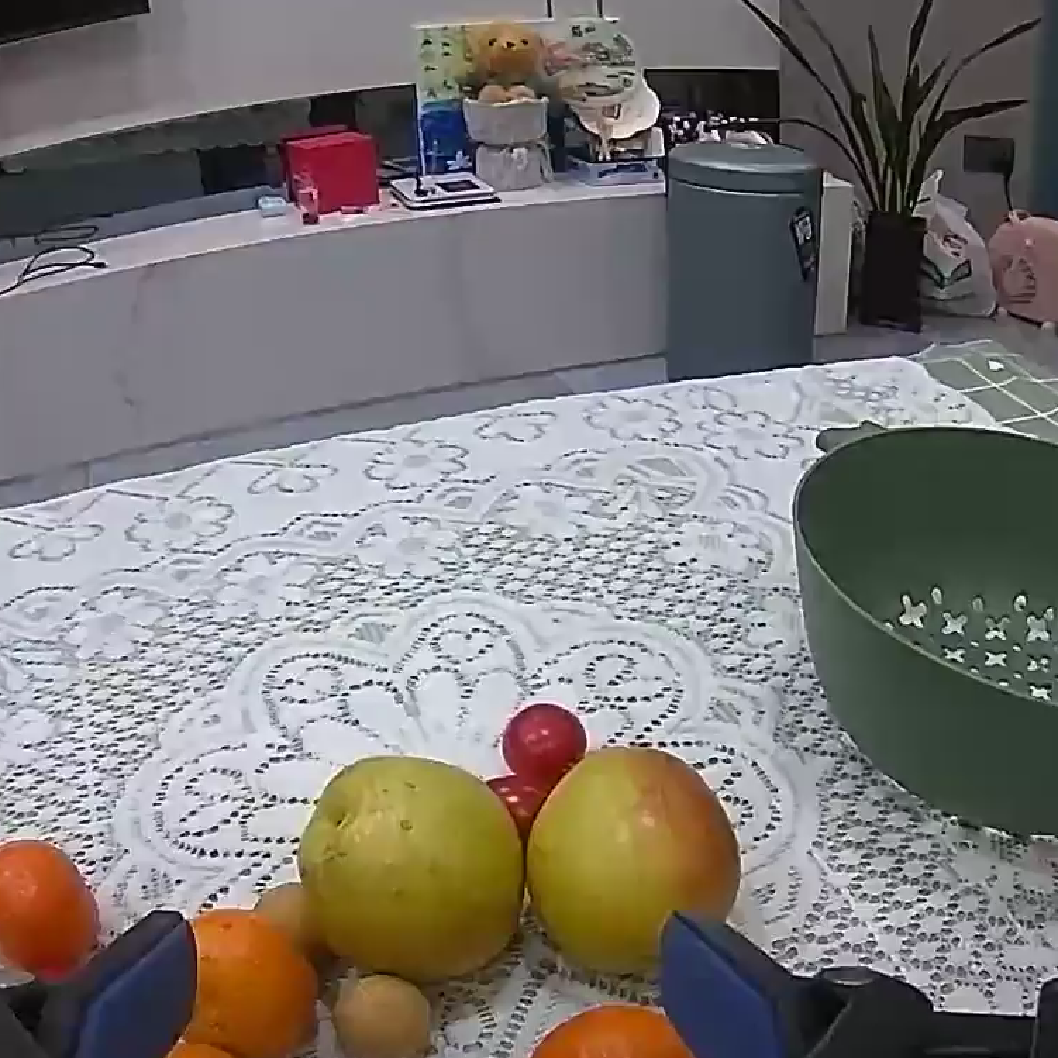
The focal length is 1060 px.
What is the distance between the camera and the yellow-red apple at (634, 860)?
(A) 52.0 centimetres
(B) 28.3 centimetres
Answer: (B)
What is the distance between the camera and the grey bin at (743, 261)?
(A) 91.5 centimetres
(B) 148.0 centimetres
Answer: (B)
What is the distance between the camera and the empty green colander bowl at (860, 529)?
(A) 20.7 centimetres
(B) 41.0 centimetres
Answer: (B)
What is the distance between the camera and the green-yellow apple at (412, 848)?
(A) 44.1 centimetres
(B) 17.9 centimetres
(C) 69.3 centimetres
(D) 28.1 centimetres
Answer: (D)
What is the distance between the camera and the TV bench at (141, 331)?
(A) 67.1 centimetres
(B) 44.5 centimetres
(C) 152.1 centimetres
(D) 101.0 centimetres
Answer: (C)
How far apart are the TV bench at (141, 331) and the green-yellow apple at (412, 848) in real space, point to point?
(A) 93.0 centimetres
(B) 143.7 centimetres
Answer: (B)
